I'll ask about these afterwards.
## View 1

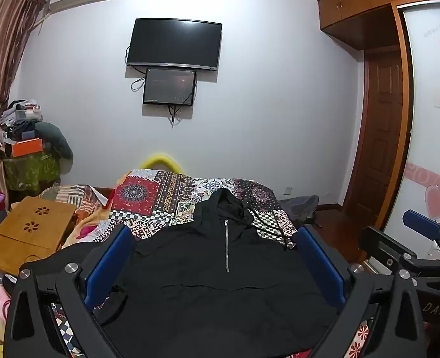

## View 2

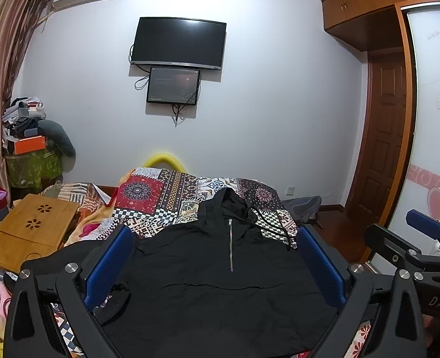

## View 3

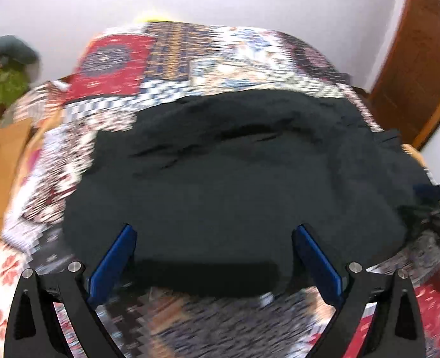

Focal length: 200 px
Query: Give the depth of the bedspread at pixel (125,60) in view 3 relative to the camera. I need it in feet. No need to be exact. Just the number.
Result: 1
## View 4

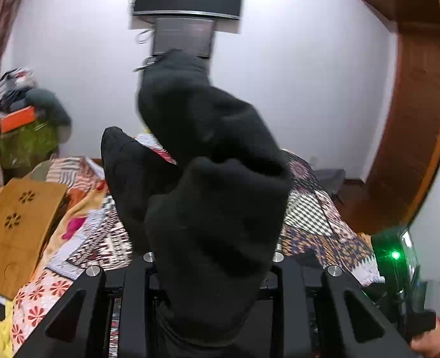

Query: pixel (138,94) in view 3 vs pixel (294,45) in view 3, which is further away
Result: pixel (294,45) in view 3
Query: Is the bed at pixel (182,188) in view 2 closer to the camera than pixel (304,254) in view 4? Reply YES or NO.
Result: NO
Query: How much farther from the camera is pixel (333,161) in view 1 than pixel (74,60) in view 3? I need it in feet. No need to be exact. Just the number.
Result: 4
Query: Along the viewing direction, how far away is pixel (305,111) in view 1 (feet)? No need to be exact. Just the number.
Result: 6
